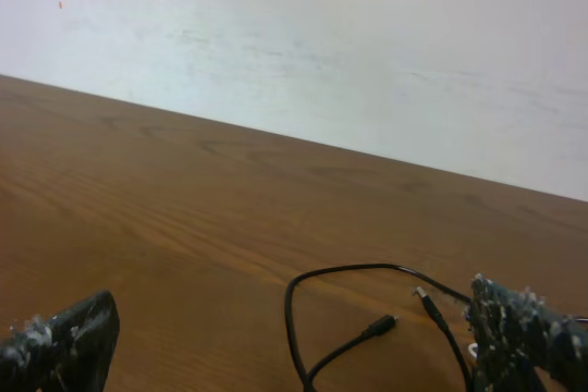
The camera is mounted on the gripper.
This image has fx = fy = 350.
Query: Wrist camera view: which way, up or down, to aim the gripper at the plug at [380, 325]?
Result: Direction: down.
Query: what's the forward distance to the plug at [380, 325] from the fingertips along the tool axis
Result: The plug at [380, 325]: 6.2 inches.
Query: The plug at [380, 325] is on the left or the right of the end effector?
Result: Should be right.
